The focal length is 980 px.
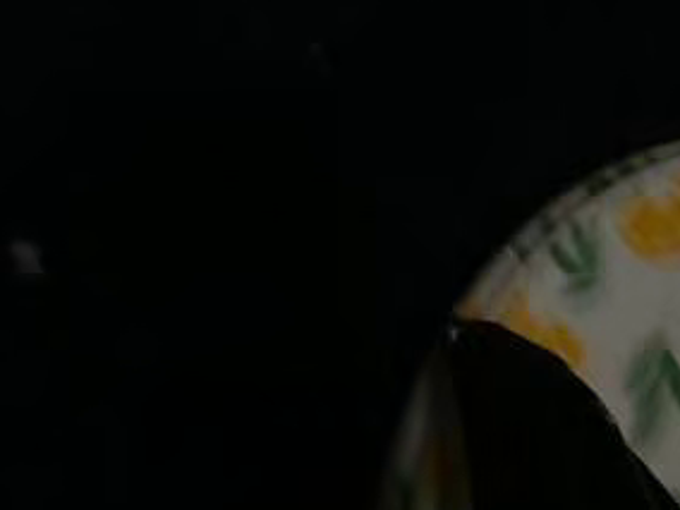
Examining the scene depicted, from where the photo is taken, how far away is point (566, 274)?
13.3 centimetres

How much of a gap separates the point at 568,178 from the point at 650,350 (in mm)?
39

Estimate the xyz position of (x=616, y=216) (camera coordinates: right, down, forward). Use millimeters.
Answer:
(38, -5, 140)

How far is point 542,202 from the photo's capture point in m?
0.16

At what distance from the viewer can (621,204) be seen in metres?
0.14

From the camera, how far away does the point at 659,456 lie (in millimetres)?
134

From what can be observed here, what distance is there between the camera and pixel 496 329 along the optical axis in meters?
0.12

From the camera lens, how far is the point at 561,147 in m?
0.17

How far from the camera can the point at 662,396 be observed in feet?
0.45

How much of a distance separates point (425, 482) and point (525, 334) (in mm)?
28

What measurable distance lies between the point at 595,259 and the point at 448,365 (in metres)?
0.03

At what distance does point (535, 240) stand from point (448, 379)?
2.9 centimetres

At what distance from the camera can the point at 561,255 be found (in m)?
0.13

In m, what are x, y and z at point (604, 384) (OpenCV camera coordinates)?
(0.035, 0.017, 0.132)

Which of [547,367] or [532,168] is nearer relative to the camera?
[547,367]

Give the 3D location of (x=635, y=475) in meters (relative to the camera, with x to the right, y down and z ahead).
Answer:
(0.027, 0.020, 0.091)

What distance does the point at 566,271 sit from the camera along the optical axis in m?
0.13

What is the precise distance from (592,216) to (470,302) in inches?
0.93

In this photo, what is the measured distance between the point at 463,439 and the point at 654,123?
9.6 cm
